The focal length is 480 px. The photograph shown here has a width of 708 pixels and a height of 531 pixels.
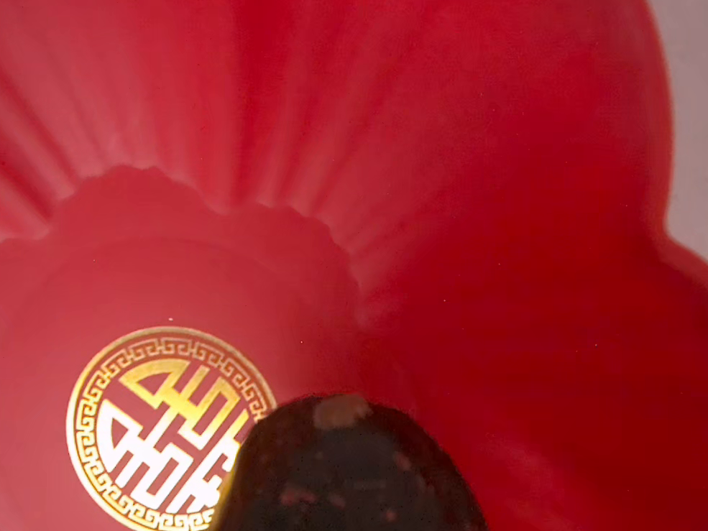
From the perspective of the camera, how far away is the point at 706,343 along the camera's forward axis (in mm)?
84

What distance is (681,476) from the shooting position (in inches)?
3.57

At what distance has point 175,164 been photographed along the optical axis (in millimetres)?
117

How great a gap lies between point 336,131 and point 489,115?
0.108 ft

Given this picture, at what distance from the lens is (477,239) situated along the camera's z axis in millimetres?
103

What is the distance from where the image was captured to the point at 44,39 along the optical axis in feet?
0.320

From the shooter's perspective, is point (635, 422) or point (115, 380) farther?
point (115, 380)

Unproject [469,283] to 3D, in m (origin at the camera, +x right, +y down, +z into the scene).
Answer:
(0.025, 0.004, 0.108)

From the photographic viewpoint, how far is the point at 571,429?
0.341 ft

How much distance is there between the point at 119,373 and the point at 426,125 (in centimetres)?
9.7

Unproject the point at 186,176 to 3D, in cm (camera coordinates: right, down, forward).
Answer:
(-4.1, -2.0, 11.8)

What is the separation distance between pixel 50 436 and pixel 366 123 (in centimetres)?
11.4

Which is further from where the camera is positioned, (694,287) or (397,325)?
(397,325)

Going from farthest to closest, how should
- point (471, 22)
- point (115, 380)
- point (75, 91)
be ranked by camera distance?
point (115, 380) → point (75, 91) → point (471, 22)

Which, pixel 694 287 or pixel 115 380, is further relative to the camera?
pixel 115 380

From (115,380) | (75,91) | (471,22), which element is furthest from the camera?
(115,380)

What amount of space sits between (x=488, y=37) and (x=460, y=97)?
0.011 m

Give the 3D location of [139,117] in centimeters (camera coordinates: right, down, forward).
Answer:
(-4.8, -3.1, 11.0)

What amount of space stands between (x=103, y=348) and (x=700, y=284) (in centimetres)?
13.2

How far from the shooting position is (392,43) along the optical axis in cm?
9.1

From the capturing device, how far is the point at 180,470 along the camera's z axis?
129mm

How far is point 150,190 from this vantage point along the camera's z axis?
0.119 m

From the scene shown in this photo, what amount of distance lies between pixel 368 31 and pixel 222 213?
0.053 metres
